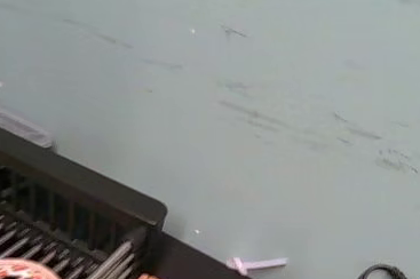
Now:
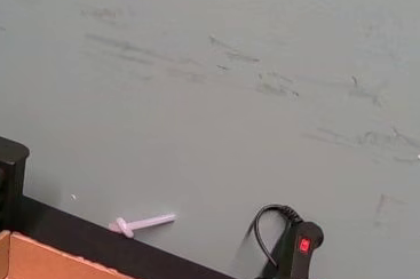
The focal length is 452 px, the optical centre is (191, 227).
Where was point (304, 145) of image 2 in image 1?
[419, 217]
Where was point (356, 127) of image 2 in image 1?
out of view
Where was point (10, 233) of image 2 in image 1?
[148, 277]
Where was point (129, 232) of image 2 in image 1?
[244, 271]
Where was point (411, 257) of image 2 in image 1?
out of view
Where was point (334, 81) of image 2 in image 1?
out of view
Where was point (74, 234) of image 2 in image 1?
[196, 269]
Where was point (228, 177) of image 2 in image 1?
[340, 235]
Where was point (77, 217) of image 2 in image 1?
[199, 251]
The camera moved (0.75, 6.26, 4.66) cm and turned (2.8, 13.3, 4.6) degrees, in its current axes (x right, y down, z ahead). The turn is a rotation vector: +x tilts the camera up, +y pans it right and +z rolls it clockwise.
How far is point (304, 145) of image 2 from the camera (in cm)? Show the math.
Same point in image 1: (419, 217)
Lens distortion: small
With the camera's turn undone = (419, 217) rotated by (-2.8, -13.3, -4.6) degrees = (299, 226)
Shift in y = 226 - 145 = 81 px
Pixels from centre = 226 - 227 = -1 px
Depth = (focal length · move down - pixels from centre · move ahead) / shift = (452 · 6.26 - (-1) · 4.66) / 81 = (2829.52 - (-4.66)) / 81 = 2834.18 / 81 = 35.0 cm
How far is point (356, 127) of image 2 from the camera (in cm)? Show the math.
Same point in image 1: out of view, so can't triangulate
Estimated depth ≈ 33.2 cm
